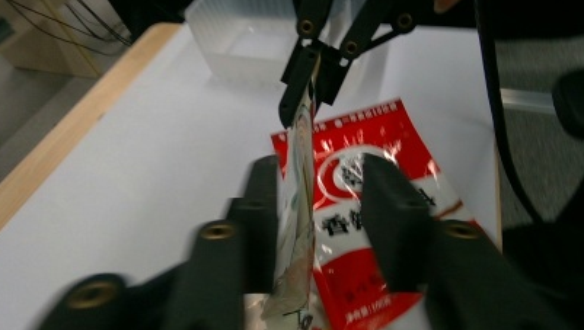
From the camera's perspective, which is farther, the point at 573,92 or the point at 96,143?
the point at 96,143

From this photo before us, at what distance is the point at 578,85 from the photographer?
0.331 m

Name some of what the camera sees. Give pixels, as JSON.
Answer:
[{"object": "packet", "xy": [296, 228]}]

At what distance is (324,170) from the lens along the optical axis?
34.2cm

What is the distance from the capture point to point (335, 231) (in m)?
0.294

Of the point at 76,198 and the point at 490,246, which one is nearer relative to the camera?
the point at 490,246

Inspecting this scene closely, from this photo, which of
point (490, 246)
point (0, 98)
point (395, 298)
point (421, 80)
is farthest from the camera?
point (0, 98)

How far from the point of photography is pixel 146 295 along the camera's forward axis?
0.065 meters

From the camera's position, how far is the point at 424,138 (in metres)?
0.353

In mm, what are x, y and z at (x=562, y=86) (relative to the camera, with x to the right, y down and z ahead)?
(286, -83, 334)

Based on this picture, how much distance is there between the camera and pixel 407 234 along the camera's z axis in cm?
7.7

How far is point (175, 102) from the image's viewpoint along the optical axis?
439 mm

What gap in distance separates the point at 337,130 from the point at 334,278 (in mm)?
168

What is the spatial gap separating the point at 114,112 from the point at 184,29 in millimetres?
205

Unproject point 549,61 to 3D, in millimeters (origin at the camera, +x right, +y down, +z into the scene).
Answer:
(998, -401, 1222)

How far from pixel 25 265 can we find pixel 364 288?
33.8 centimetres

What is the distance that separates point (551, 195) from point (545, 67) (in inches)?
22.73

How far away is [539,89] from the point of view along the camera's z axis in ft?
3.777
